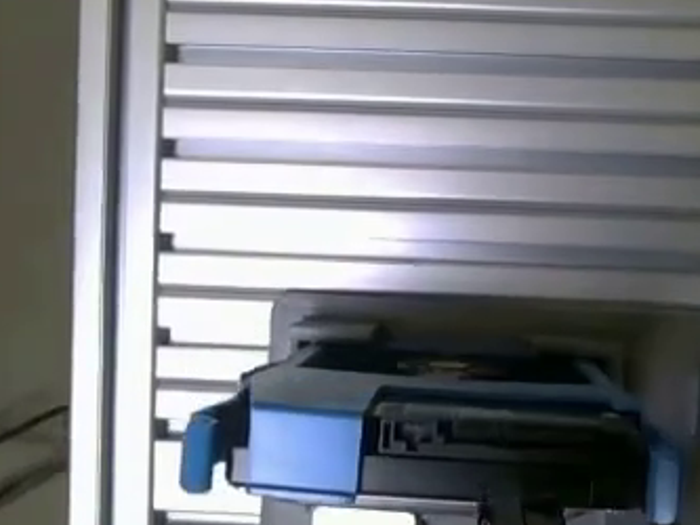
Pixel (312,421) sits 8.1 in from the camera.
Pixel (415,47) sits 13.9 in from the camera.
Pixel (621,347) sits 13.3 in from the camera.
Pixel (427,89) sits 13.8 in from the camera.
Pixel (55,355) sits 49.3 in from the camera.
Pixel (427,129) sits 13.8 in from the camera.
